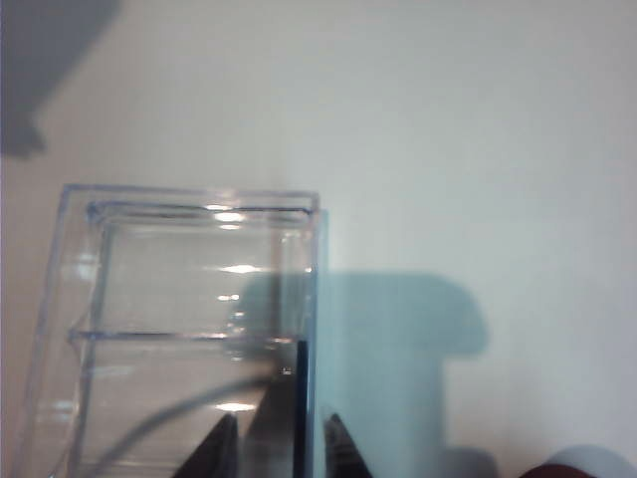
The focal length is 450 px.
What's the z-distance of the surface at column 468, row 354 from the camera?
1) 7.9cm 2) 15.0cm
2) 15.0cm
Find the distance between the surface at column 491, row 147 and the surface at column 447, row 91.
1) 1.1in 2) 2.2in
1) 1.1in
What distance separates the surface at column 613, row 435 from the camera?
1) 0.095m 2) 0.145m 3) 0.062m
2) 0.145m
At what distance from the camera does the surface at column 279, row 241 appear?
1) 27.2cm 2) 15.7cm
2) 15.7cm
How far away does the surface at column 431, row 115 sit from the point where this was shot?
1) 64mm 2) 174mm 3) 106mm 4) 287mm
2) 174mm
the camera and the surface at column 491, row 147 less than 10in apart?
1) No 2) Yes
2) Yes
